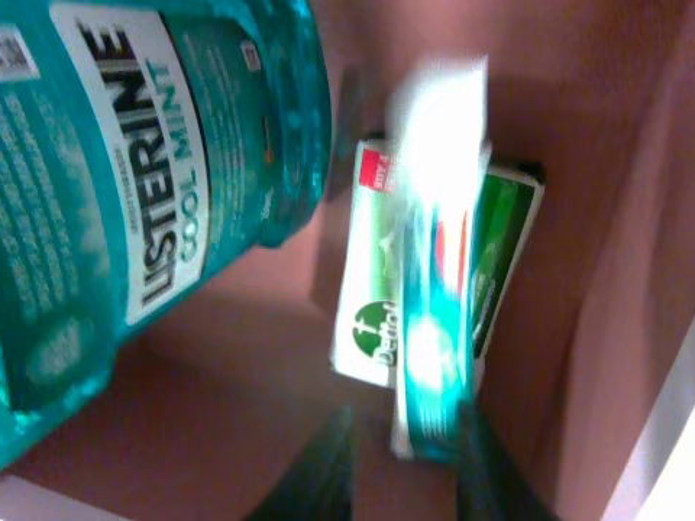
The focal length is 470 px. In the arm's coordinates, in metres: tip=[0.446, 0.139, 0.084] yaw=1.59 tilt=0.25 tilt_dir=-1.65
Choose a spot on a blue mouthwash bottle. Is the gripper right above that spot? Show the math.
Blue mouthwash bottle: at (131, 110)
Going straight down, the gripper lands at: (419, 354)
Gap right in the image ≈ -0.045 m
Gap up in the image ≈ 0.062 m
Image right, in the arm's axes = (cos(yaw), sin(yaw)) = (cos(1.59), sin(1.59)) = (-0.019, 1.000)
Image up, in the arm's axes = (-sin(yaw), cos(yaw)) = (-1.000, -0.019)
Move = gap right × image right + gap up × image up = -0.045 × (-0.019, 1.000) + 0.062 × (-1.000, -0.019) = (-0.061, -0.046) m
Target = tip + move = (0.446, 0.139) + (-0.061, -0.046) = (0.385, 0.093) m
Length of the move = √((-0.061)² + (-0.046)²) = 0.076 m
Lined up (within 0.02 m)? 0.076 ≥ 0.02, so no
